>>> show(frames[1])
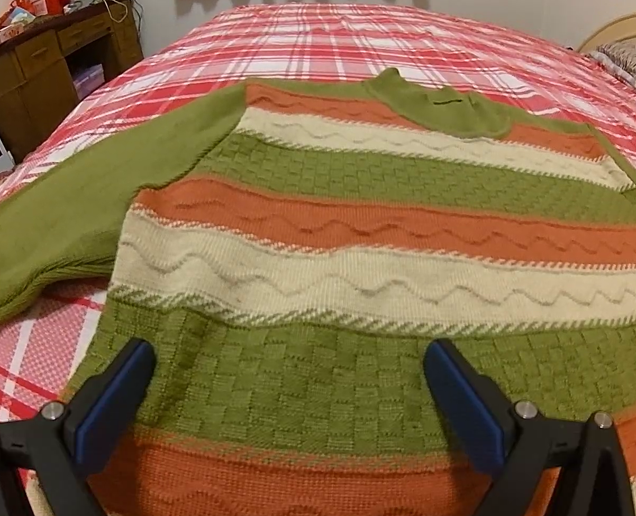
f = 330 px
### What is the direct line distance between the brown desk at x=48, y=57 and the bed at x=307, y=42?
128.7 centimetres

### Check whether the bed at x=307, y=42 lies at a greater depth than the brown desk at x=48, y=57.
No

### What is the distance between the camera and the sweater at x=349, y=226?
14.4 centimetres

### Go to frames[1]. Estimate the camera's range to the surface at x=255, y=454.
8.1 centimetres

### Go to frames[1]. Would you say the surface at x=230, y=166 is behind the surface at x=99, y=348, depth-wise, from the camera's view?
Yes

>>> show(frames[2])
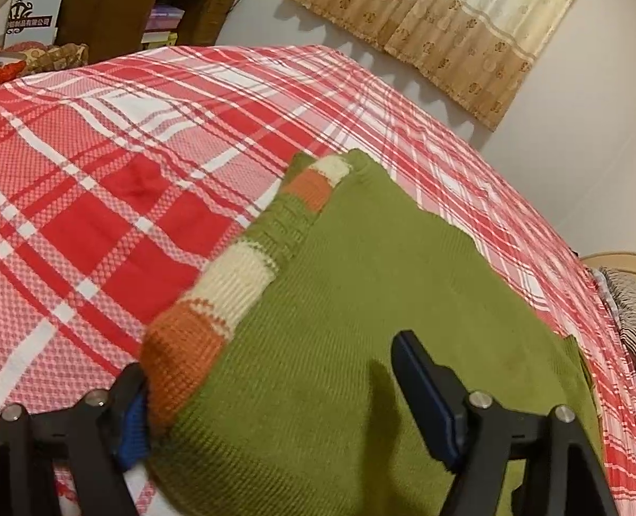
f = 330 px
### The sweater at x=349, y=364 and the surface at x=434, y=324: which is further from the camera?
The surface at x=434, y=324

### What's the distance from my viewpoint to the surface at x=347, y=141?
32.2 centimetres

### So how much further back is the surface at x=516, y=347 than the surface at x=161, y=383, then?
16.0 centimetres

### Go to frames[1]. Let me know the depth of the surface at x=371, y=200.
15.6 centimetres

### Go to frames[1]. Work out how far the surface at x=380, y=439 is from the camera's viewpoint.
8.6 centimetres

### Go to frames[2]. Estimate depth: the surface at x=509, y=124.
163.5 centimetres

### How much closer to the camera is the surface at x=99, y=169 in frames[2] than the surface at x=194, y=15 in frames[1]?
133.0 centimetres

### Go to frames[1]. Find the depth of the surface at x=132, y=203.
12.4 centimetres

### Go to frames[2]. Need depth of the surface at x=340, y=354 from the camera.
11.5 centimetres

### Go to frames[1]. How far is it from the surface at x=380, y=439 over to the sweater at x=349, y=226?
9.0 centimetres

